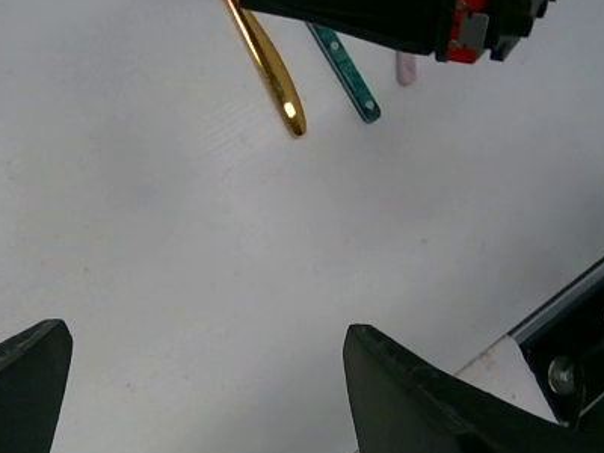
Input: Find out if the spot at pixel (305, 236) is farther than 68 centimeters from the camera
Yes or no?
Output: No
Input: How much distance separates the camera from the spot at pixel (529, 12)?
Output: 15.3 centimeters
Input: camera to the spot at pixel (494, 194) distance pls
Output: 46.0 centimeters
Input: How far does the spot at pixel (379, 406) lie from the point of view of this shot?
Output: 11.8 centimeters
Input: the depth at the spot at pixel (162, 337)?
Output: 34.6 centimeters
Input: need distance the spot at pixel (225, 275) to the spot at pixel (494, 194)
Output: 21.7 centimeters
